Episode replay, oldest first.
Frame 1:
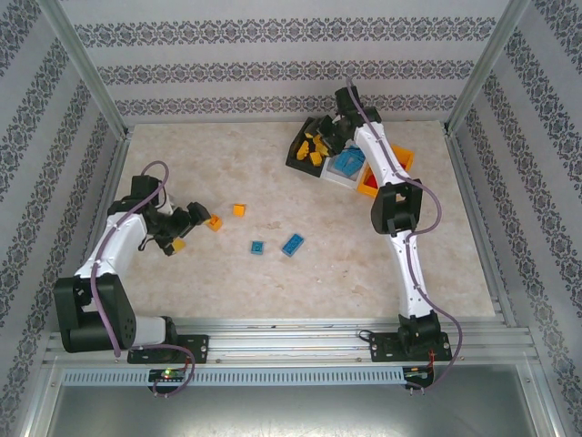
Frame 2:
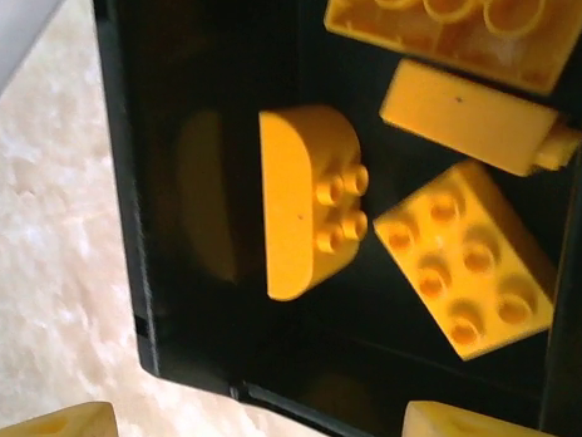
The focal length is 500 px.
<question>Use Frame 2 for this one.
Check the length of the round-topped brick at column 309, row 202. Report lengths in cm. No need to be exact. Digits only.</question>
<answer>6</answer>
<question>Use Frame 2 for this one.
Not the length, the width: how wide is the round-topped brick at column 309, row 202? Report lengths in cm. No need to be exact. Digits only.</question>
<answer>3</answer>
